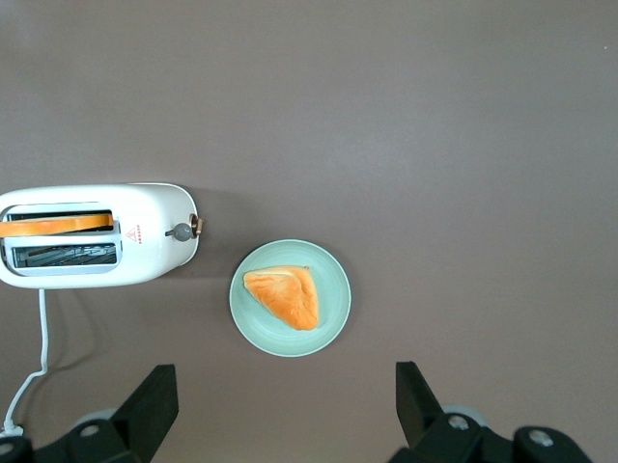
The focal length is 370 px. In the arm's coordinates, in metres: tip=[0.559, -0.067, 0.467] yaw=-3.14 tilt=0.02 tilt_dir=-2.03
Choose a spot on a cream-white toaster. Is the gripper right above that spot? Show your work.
Cream-white toaster: pixel (145, 254)
Going straight down, the gripper lands at: (306, 233)
Offset right in the picture ≈ -0.199 m
Offset up in the picture ≈ -0.004 m
Picture right, in the arm's axes = (cos(yaw), sin(yaw)) = (cos(-3.14), sin(-3.14)) = (-1.000, -0.002)
Picture up, in the arm's axes = (-sin(yaw), cos(yaw)) = (0.002, -1.000)
Move = offset right · picture right + offset up · picture up = -0.199 · (-1.000, -0.002) + (-0.004) · (0.002, -1.000) = (0.199, 0.004) m
Target = tip + move = (0.559, -0.067) + (0.199, 0.004) = (0.758, -0.063) m
Length of the move = √(0.199² + 0.004²) = 0.199 m
Lined up (within 0.02 m)? 0.199 ≥ 0.02, so no
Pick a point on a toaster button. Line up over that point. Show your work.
Toaster button: pixel (179, 231)
Going straight down, the gripper lands at: (306, 233)
Offset right in the picture ≈ -0.167 m
Offset up in the picture ≈ 0.021 m
Picture right, in the arm's axes = (cos(yaw), sin(yaw)) = (cos(-3.14), sin(-3.14)) = (-1.000, -0.002)
Picture up, in the arm's axes = (-sin(yaw), cos(yaw)) = (0.002, -1.000)
Move = offset right · picture right + offset up · picture up = -0.167 · (-1.000, -0.002) + 0.021 · (0.002, -1.000) = (0.167, -0.021) m
Target = tip + move = (0.559, -0.067) + (0.167, -0.021) = (0.726, -0.088) m
Length of the move = √(0.167² + (-0.021)²) = 0.168 m
Lined up to begin with (within 0.02 m)? 0.168 ≥ 0.02, so no
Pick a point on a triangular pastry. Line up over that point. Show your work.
Triangular pastry: pixel (286, 297)
Going straight down, the gripper lands at: (306, 233)
Offset right in the picture ≈ -0.033 m
Offset up in the picture ≈ -0.096 m
Picture right, in the arm's axes = (cos(yaw), sin(yaw)) = (cos(-3.14), sin(-3.14)) = (-1.000, -0.002)
Picture up, in the arm's axes = (-sin(yaw), cos(yaw)) = (0.002, -1.000)
Move = offset right · picture right + offset up · picture up = -0.033 · (-1.000, -0.002) + (-0.096) · (0.002, -1.000) = (0.033, 0.096) m
Target = tip + move = (0.559, -0.067) + (0.033, 0.096) = (0.592, 0.029) m
Length of the move = √(0.033² + 0.096²) = 0.102 m
Lined up to begin with (within 0.02 m)? 0.102 ≥ 0.02, so no
